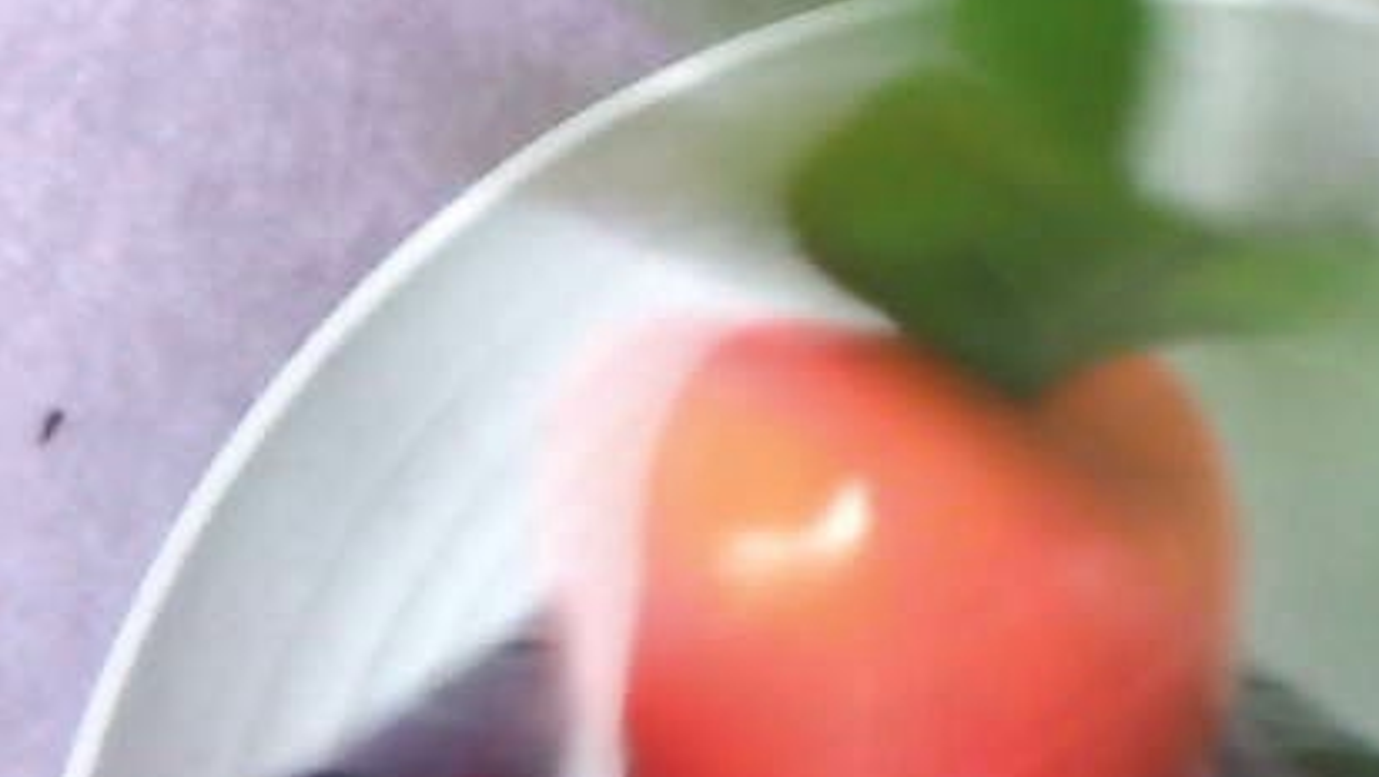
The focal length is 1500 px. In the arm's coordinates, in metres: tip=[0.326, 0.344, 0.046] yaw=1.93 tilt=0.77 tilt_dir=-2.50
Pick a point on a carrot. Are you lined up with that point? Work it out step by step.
Carrot: at (895, 648)
Going straight down, the gripper lands at: (852, 631)
Gap right in the picture ≈ 0.011 m
Gap up in the picture ≈ -0.006 m
Picture right, in the arm's axes = (cos(yaw), sin(yaw)) = (cos(1.93), sin(1.93)) = (-0.352, 0.936)
Picture up, in the arm's axes = (-sin(yaw), cos(yaw)) = (-0.936, -0.352)
Move = gap right × picture right + gap up × picture up = 0.011 × (-0.352, 0.936) + (-0.006) × (-0.936, -0.352) = (0.002, 0.012) m
New position = tip + move = (0.326, 0.344) + (0.002, 0.012) = (0.328, 0.356) m
Length of the move = √(0.002² + 0.012²) = 0.012 m
Lined up (within 0.02 m)? 0.012 < 0.02, so yes
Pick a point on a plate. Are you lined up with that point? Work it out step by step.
Plate: at (322, 510)
Going straight down, the gripper lands at: (852, 631)
Gap right in the picture ≈ -0.076 m
Gap up in the picture ≈ 0.022 m
Picture right, in the arm's axes = (cos(yaw), sin(yaw)) = (cos(1.93), sin(1.93)) = (-0.352, 0.936)
Picture up, in the arm's axes = (-sin(yaw), cos(yaw)) = (-0.936, -0.352)
Move = gap right × picture right + gap up × picture up = -0.076 × (-0.352, 0.936) + 0.022 × (-0.936, -0.352) = (0.006, -0.079) m
New position = tip + move = (0.326, 0.344) + (0.006, -0.079) = (0.332, 0.265) m
Length of the move = √(0.006² + (-0.079)²) = 0.079 m
Lined up (within 0.02 m)? 0.079 ≥ 0.02, so no
